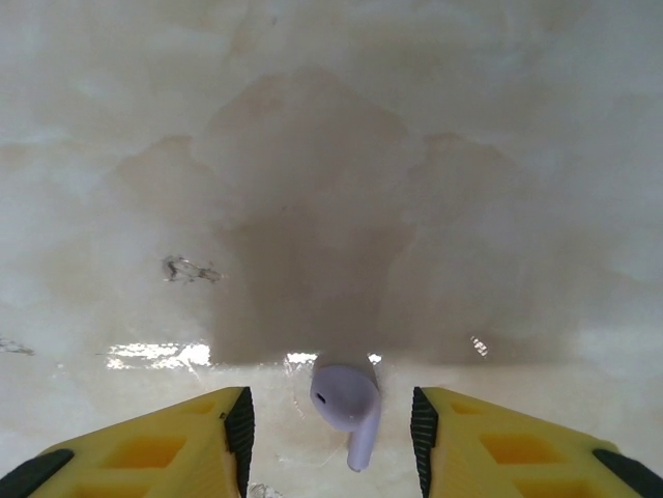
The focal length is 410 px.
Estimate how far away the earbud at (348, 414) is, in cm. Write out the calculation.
True size ~ 1.4 cm
Edges: (331, 425), (379, 397)
Size in pixels = sqrt((379 - 331)**2 + (425 - 397)**2) = 56 px
Distance from the camera = focal length * true size / size in pixels = 410 * 1.4 / 56 = 10.2 cm
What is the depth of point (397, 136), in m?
0.090
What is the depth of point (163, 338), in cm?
10.4
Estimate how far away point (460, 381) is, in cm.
10.7
